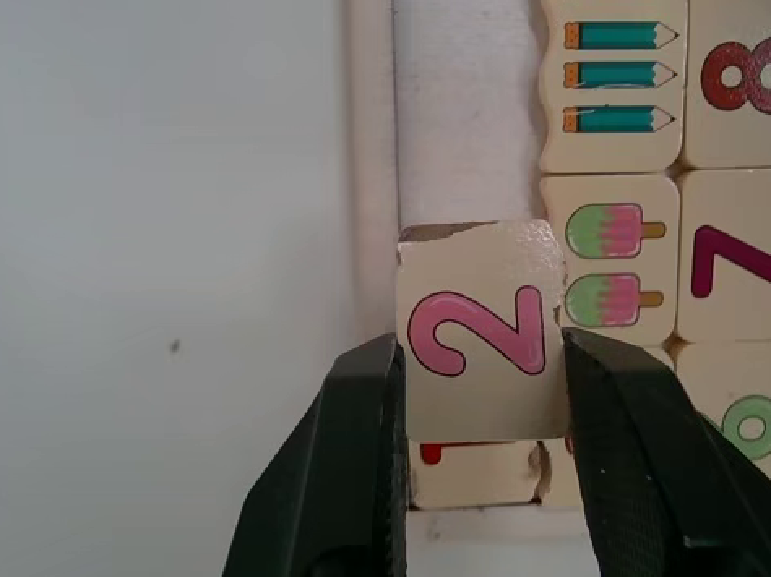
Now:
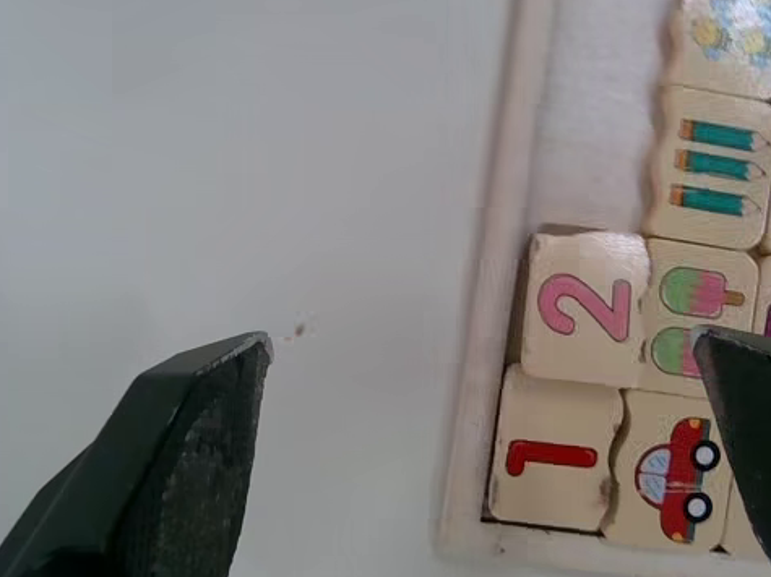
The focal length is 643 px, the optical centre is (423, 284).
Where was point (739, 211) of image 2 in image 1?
[649, 126]
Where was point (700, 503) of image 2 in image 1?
hidden
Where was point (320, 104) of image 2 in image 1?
[131, 83]
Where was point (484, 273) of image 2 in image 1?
[362, 249]
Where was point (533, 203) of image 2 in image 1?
[404, 159]
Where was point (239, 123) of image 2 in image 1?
[42, 126]
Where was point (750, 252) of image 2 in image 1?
[667, 171]
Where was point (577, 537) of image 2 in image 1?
[512, 509]
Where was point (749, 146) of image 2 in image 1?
[652, 43]
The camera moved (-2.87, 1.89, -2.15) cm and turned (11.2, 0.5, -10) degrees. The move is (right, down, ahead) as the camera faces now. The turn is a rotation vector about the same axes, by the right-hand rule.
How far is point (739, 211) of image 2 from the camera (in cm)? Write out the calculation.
Same point in image 1: (649, 126)
Lens distortion: small
With the camera's turn undone = (649, 126) rotated by (-11.2, -0.5, 10) degrees = (650, 294)
Parallax in x = 650 − 739 = -89 px
Pixels from centre = 650 − 423 = 227 px
Depth = (focal length × move right − pixels from centre × move ahead) / parallax = (643 × (-2.87) − 227 × (-2.15)) / (-89) = (-1845.41 − (-488.05)) / (-89) = -1357.36 / (-89) = 15.3 cm
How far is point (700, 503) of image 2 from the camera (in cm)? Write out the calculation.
Same point in image 1: hidden, so can't triangulate
Depth ≈ 14.8 cm
